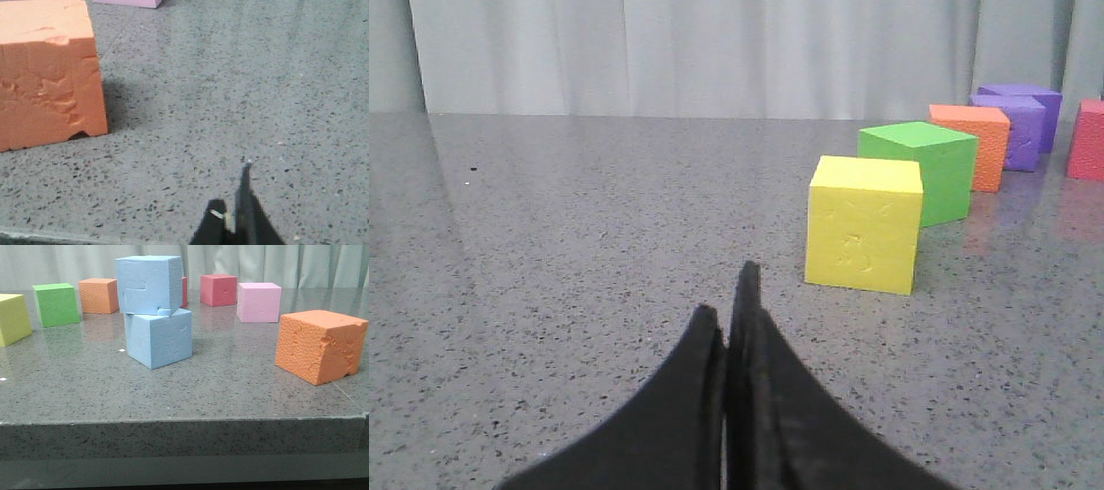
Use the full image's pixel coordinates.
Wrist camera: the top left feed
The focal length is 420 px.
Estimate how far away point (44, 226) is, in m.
0.18
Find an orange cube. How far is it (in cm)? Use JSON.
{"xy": [30, 72], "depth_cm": 20.2}
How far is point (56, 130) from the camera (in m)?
0.22
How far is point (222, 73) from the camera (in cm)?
30.2
